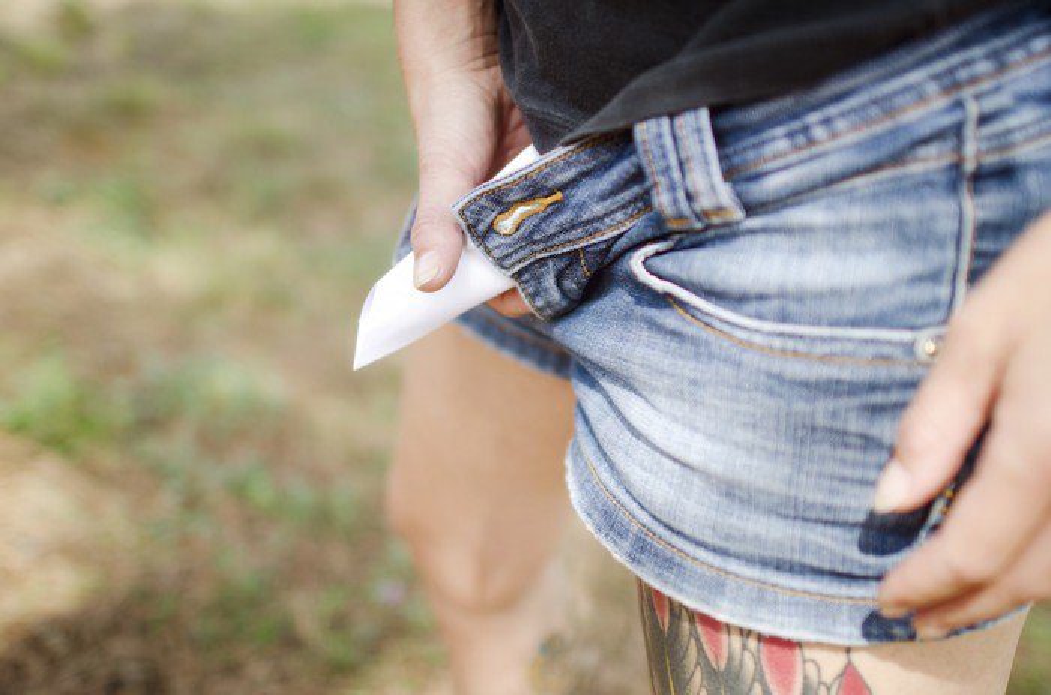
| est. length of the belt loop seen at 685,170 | 50 millimeters |
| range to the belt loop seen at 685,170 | 614 millimeters |
